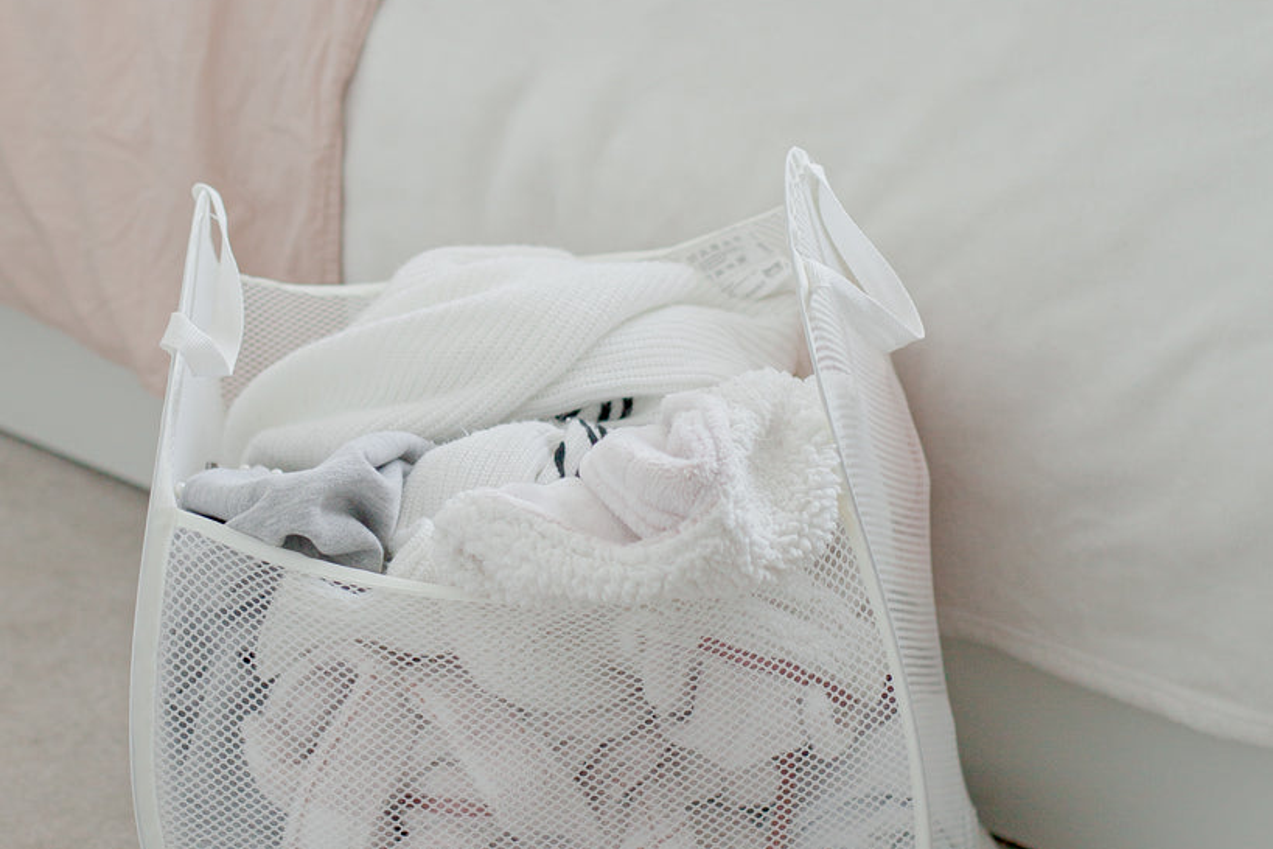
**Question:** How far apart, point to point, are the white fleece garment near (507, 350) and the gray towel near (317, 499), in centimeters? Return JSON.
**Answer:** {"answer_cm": 13.9}

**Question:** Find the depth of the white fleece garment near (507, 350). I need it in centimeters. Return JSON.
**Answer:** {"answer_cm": 147.9}

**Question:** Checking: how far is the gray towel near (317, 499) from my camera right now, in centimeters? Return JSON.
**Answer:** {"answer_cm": 138.7}

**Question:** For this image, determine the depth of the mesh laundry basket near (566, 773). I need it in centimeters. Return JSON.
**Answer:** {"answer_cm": 135.3}

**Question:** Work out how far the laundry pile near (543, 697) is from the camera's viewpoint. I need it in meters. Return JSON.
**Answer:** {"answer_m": 1.343}

